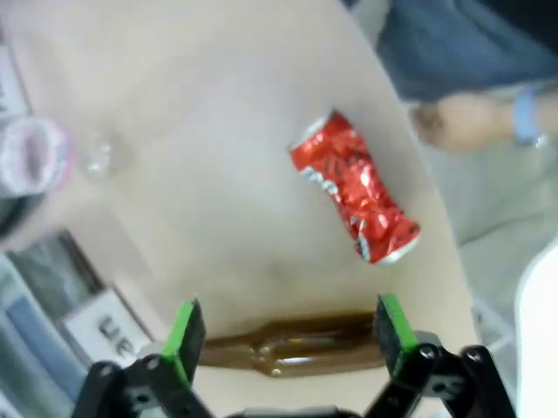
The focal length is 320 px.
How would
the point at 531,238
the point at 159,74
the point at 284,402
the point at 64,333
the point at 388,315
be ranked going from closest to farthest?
the point at 388,315 → the point at 64,333 → the point at 159,74 → the point at 284,402 → the point at 531,238

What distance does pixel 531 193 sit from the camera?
3.659ft

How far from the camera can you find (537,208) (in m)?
1.122

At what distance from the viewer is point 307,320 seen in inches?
11.22

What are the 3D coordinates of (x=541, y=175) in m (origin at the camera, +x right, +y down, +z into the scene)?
(1.220, -0.185, 1.098)

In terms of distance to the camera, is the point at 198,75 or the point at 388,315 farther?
the point at 198,75

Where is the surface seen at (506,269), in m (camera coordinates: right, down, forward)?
(1.051, 0.251, 1.180)

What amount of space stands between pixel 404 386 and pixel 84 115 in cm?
33.7

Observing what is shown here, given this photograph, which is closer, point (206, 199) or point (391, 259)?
point (391, 259)

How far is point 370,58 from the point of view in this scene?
9.88 inches

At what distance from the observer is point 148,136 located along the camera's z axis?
0.269 metres

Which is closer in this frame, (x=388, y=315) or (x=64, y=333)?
(x=388, y=315)

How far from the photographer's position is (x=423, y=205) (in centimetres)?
27.2

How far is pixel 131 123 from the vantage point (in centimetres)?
26.7

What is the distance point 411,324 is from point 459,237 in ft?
3.507

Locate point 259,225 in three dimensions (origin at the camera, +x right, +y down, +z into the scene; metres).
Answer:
(-0.018, 0.010, 0.279)

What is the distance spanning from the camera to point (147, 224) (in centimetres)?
28.3

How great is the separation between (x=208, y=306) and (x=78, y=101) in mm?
249

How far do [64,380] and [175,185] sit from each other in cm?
32.2

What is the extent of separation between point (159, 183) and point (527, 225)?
4.994 feet

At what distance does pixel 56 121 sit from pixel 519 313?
1.938 feet

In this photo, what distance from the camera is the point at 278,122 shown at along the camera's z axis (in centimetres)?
26.4

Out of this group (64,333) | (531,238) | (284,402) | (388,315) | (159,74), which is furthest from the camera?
(531,238)
